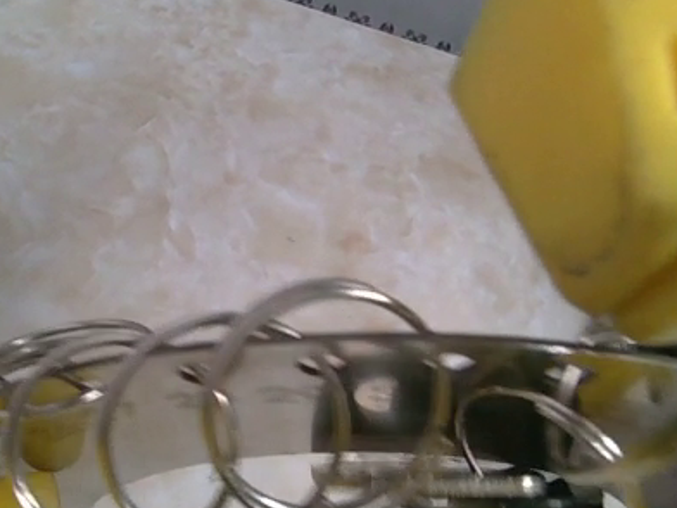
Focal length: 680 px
Q: please estimate depth for the point at [154, 4]
A: 0.532 m
Q: Checking: how far is the point at [109, 450] from my camera right now?
A: 0.079 m
Q: Identify whichever of the point at [244, 38] and the point at [85, 325] lies farther from the camera.
A: the point at [244, 38]
